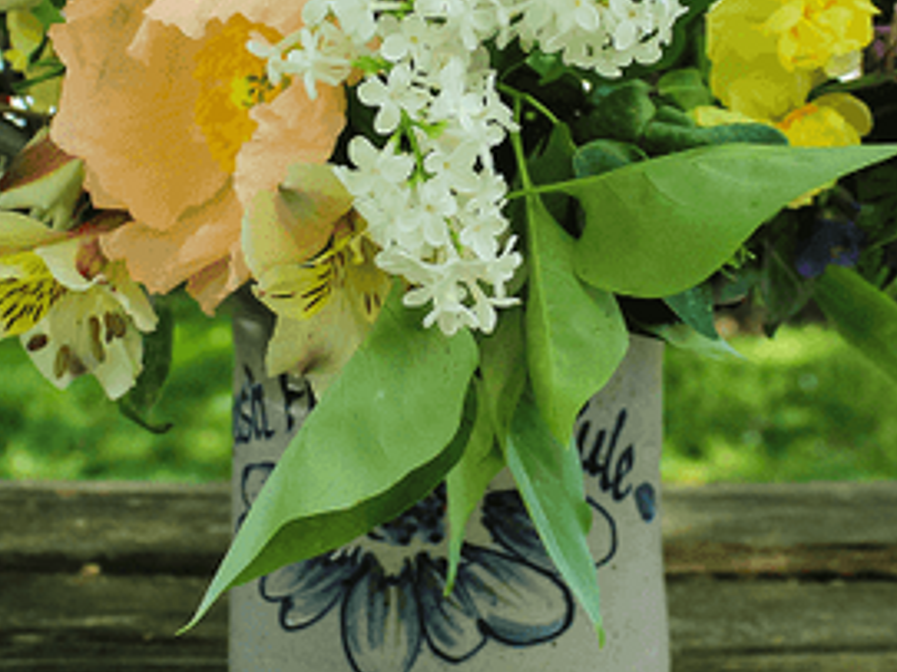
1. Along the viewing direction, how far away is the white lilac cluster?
roughly 0.613 m
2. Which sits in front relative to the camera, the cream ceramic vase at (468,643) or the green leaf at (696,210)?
the green leaf
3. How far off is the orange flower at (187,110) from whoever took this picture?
roughly 0.654 m
